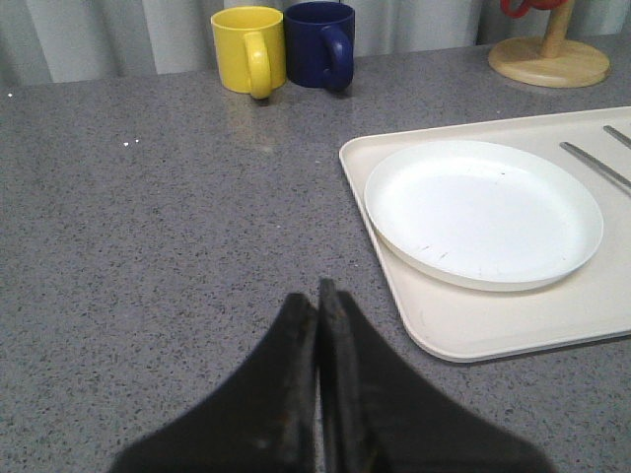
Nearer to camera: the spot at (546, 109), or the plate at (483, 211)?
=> the plate at (483, 211)
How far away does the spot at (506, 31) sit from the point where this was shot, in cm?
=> approx. 72.2 cm
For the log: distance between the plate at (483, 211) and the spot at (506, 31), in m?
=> approx. 0.432 m
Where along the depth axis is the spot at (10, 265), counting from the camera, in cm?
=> approx. 38.2 cm
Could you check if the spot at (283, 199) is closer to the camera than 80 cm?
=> yes
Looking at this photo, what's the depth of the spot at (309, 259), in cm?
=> approx. 37.8 cm
